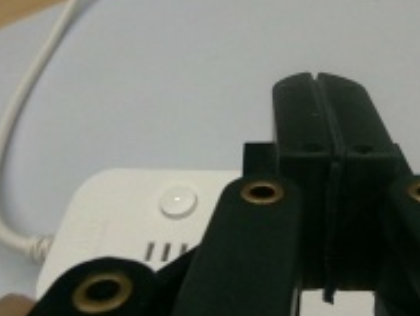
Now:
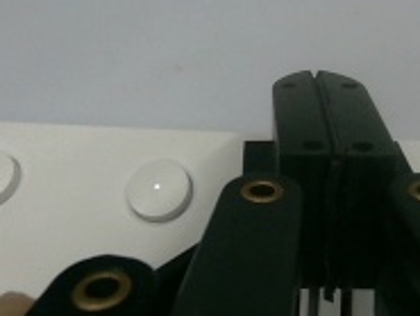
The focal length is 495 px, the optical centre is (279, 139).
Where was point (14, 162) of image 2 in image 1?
[189, 193]
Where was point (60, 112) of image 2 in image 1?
[190, 169]
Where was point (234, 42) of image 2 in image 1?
hidden
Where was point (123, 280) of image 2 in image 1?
on the gripper
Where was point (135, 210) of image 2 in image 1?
hidden
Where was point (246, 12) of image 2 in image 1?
hidden
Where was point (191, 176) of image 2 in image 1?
hidden
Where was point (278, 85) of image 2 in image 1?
on the gripper
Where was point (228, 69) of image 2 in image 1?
hidden
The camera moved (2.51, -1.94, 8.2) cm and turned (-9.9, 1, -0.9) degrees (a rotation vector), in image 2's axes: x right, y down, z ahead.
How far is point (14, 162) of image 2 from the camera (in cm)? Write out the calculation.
Match in image 1: (189, 193)
Lens distortion: small
Without the rotation = (189, 193) rotated by (9.9, -1, 0.9) degrees = (180, 106)
Parallax in x = 180 - 14 = 166 px
Pixels from centre = 180 - 279 = -99 px
Depth = (focal length * move right - pixels from centre * move ahead) / parallax = (495 * 2.51 - (-99) * 8.2) / 166 = (1242.45 - (-811.8)) / 166 = 2054.25 / 166 = 12.4 cm
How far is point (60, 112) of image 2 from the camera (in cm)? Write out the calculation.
Match in image 1: (190, 169)
Lens distortion: small
Without the rotation = (190, 169) rotated by (9.9, -1, 0.9) degrees = (181, 82)
Parallax in x = 181 - 60 = 121 px
Pixels from centre = 181 - 279 = -98 px
Depth = (focal length * move right - pixels from centre * move ahead) / parallax = (495 * 2.51 - (-98) * 8.2) / 121 = (1242.45 - (-803.6)) / 121 = 2046.05 / 121 = 16.9 cm
